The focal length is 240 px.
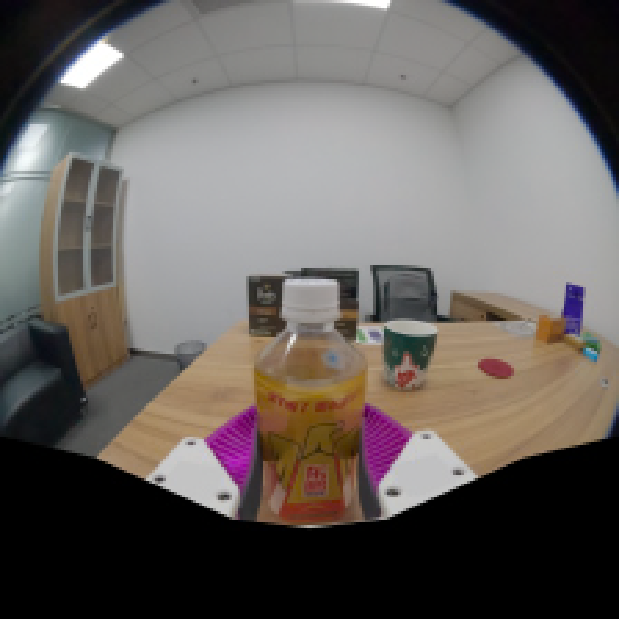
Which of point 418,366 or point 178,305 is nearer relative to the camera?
point 418,366

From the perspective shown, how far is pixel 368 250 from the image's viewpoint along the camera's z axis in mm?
1667

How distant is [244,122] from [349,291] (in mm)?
1747

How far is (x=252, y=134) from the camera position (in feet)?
4.696

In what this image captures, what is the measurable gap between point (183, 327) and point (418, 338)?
1883 millimetres

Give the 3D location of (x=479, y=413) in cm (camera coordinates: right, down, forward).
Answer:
(23.6, 14.7, 25.1)

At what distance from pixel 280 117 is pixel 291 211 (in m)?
0.814

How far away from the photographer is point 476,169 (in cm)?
138.2

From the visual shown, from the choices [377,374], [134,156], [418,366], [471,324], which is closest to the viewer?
[418,366]

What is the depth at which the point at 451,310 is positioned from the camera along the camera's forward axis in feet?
4.759

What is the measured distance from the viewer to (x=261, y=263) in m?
1.675

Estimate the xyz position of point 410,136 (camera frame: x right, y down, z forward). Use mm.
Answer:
(802, -1383, 1447)

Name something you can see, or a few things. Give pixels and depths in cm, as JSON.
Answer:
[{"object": "bottle", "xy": [310, 388], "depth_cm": 9.5}, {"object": "mug", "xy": [410, 352], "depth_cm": 32.3}]

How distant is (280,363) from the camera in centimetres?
10.2

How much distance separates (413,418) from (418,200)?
5.804ft

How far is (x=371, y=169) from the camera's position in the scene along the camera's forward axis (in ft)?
5.008

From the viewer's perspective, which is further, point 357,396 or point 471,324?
point 471,324

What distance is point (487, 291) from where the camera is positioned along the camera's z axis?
1.541 meters
